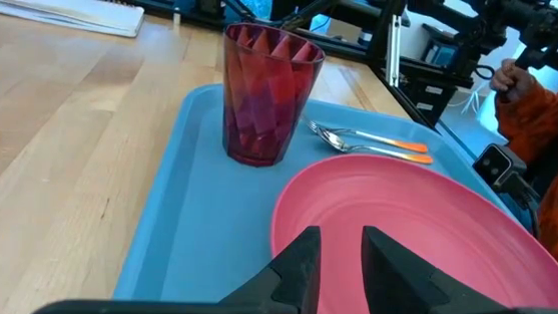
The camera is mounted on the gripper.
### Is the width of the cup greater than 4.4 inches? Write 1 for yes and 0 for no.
0

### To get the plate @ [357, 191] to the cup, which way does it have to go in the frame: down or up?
Up.

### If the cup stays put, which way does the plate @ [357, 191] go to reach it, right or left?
Left.

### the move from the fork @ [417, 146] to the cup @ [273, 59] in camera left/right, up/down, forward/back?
7.1 inches to the left, 1.9 inches up, 7.9 inches back.

